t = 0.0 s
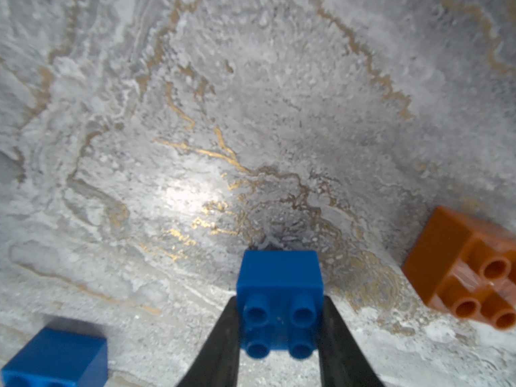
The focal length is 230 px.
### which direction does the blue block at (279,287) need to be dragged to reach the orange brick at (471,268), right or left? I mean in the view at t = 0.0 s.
right

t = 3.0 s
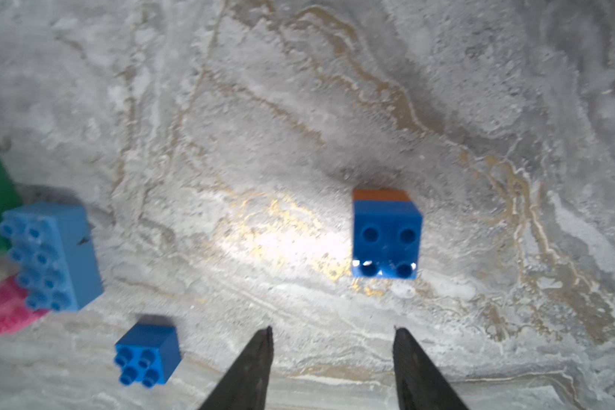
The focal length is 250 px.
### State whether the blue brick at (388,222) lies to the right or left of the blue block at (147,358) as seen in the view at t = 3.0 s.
right

